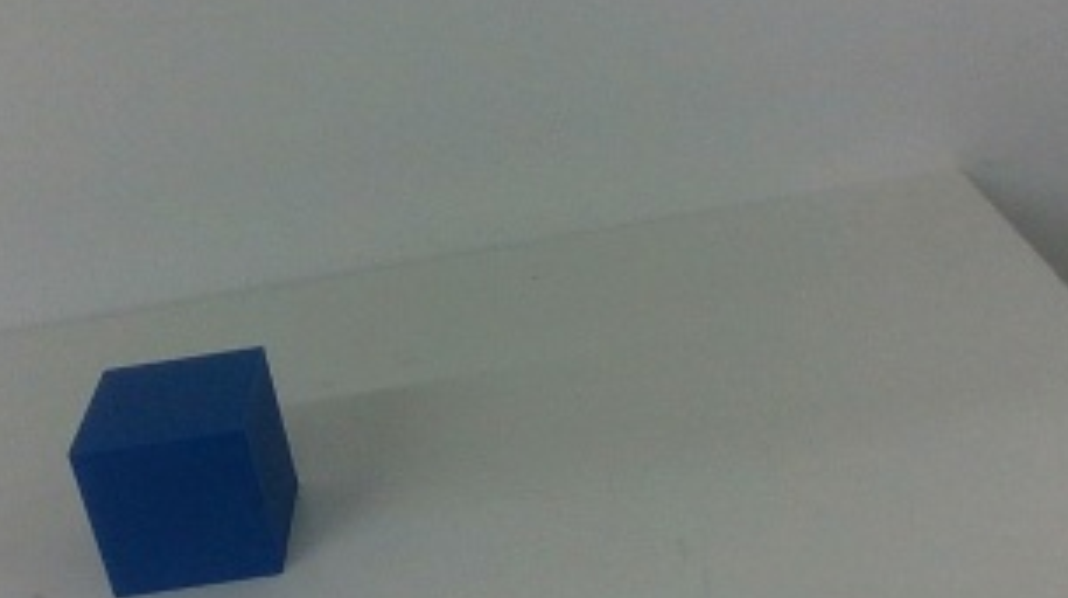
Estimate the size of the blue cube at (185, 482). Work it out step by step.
Real span ≈ 6.7 cm
Edge pixels: (167, 361), (201, 582)
Span in pixels = √((201 − 167)² + (582 − 361)²) = 224 px
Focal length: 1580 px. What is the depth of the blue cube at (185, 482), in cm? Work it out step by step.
Distance = focal length × real span ÷ span in pixels = 1580 × 6.7 ÷ 224 = 47.3 cm
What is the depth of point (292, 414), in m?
0.56
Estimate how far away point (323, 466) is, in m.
0.52
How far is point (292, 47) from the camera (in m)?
0.63
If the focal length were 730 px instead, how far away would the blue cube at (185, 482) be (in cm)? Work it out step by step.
Distance = focal length × real span ÷ span in pixels = 730 × 6.7 ÷ 224 = 21.8 cm
